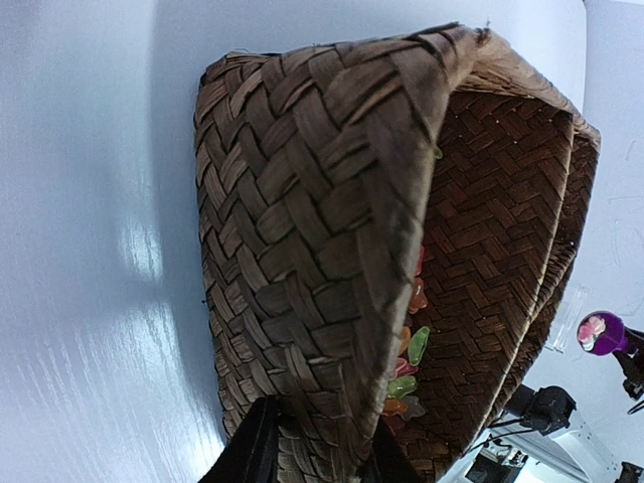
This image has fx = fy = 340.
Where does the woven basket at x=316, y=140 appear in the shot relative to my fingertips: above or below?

above

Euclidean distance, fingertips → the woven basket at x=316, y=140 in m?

around 0.077 metres

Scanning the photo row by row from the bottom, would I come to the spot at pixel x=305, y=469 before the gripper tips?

yes

